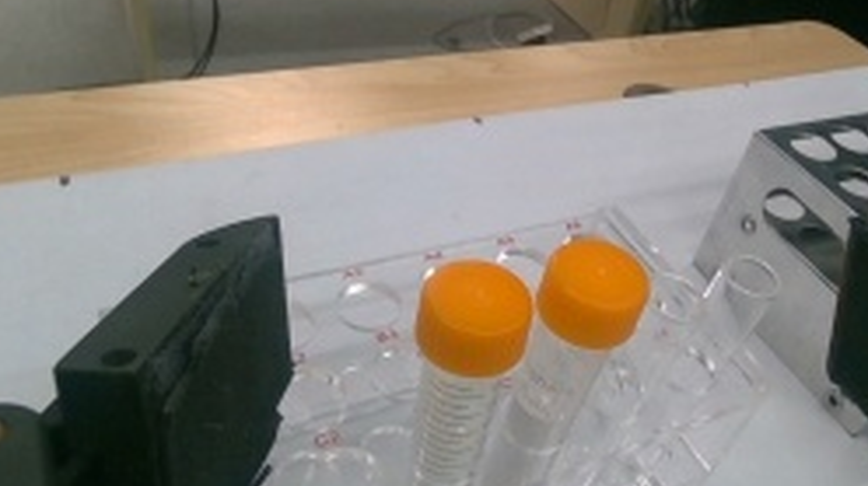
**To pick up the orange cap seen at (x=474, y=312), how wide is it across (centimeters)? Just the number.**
2.0

